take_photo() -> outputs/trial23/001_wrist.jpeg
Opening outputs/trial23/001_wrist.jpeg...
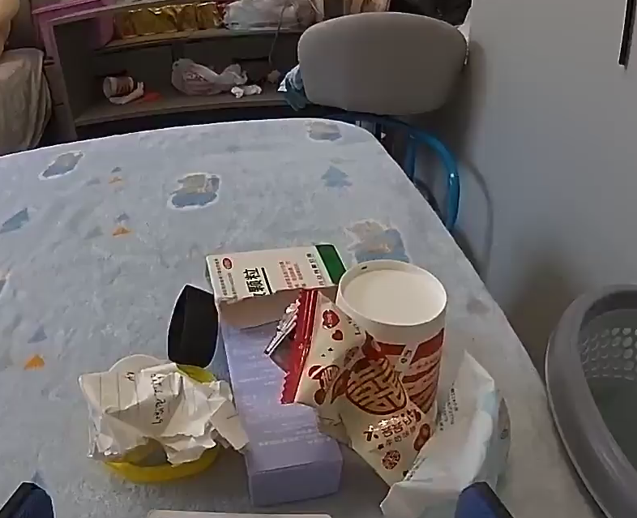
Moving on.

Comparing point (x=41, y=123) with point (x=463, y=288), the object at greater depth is point (x=41, y=123).
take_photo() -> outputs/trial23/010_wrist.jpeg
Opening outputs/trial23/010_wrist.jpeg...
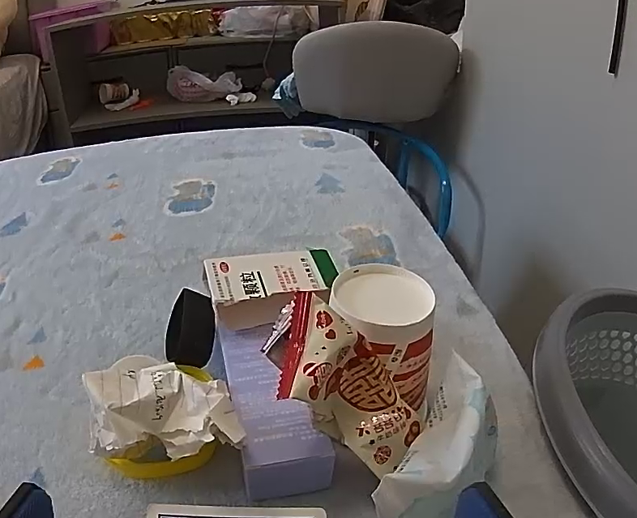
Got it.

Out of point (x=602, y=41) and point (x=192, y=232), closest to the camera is point (x=192, y=232).
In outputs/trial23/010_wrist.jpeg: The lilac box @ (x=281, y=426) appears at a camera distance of 23.0 cm.
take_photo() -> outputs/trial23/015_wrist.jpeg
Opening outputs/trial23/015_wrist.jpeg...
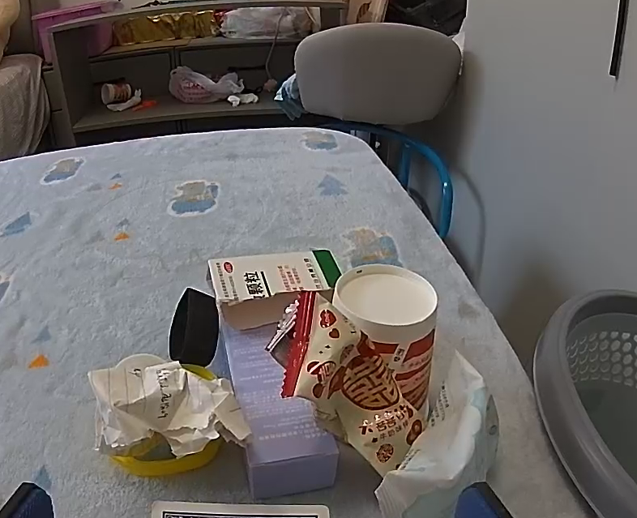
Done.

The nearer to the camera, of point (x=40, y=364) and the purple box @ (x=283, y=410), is the purple box @ (x=283, y=410).
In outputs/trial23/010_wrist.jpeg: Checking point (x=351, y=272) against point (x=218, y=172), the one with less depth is point (x=351, y=272).
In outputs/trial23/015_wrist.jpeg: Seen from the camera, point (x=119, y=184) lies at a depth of 55.5 cm.
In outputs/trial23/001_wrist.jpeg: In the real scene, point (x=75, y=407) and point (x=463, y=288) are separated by 29.0 cm, point to point.
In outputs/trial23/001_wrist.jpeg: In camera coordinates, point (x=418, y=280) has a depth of 24.5 cm.
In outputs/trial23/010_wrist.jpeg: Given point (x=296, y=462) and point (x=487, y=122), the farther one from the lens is point (x=487, y=122).
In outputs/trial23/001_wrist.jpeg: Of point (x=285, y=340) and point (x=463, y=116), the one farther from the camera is point (x=463, y=116).
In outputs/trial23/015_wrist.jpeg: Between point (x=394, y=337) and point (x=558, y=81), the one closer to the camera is point (x=394, y=337).
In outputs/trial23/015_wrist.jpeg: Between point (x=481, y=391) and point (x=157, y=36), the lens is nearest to point (x=481, y=391).
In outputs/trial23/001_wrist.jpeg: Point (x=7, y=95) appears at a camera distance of 115.3 cm.
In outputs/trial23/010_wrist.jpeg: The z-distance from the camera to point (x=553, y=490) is 23.7 cm.
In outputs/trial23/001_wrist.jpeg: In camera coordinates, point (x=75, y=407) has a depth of 26.4 cm.
